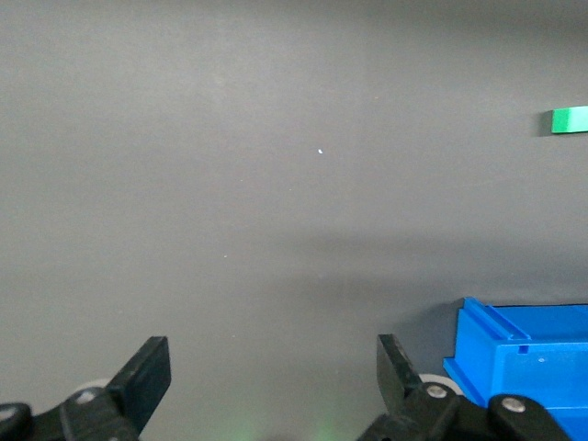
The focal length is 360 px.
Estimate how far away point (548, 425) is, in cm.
9.0
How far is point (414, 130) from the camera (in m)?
0.54
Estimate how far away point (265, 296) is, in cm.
59.2
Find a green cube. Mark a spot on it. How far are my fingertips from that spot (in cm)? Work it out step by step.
Where the fingertips would meet: pixel (274, 359), depth ≈ 16.4 cm
Green cube: pixel (571, 119), depth ≈ 51.9 cm
Ahead = object depth - fingertip depth = 51.9 - 16.4 = 35.5 cm
Right of the fingertips ≈ 41.3 cm
Down from the fingertips ≈ -21.6 cm
Straight-line distance = sqrt(ahead^2 + right^2 + down^2) = sqrt(35.5^2 + 41.3^2 + (-21.6)^2) = 58.6 cm
